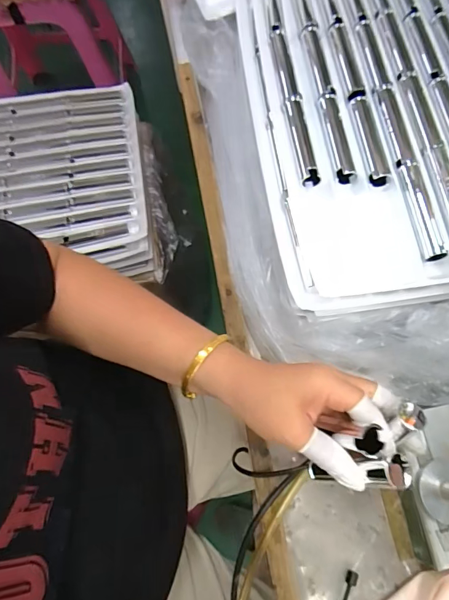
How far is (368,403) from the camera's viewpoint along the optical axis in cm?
26.6

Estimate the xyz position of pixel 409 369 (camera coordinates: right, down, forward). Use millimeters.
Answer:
(175, 65, 350)

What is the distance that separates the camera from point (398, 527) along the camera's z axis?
13.98 inches

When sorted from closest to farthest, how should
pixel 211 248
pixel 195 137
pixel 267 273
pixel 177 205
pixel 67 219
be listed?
pixel 267 273, pixel 211 248, pixel 195 137, pixel 67 219, pixel 177 205

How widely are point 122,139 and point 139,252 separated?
0.206 m

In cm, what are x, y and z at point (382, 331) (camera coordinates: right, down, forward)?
(15.0, 2.9, 35.5)

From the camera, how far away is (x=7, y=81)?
111.9cm

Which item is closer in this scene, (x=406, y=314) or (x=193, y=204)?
(x=406, y=314)

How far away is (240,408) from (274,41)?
1.242 feet

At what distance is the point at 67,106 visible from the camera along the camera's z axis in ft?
2.297

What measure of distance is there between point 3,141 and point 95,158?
14.9 centimetres

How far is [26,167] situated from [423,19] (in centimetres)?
59.3

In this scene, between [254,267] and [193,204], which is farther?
[193,204]

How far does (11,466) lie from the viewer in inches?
9.27

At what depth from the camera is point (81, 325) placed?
1.118ft

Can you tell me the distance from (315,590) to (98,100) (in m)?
0.756

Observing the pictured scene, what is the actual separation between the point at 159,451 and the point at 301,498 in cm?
14.9

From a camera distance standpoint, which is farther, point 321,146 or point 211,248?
point 211,248

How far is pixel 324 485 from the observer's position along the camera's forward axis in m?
0.371

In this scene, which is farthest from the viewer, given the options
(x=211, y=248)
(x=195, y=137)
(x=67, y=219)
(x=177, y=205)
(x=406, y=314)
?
(x=177, y=205)

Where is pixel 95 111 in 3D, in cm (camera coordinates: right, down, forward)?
(-21.1, -32.1, 70.0)

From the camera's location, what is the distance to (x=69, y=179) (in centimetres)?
65.0

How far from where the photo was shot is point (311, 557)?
355mm
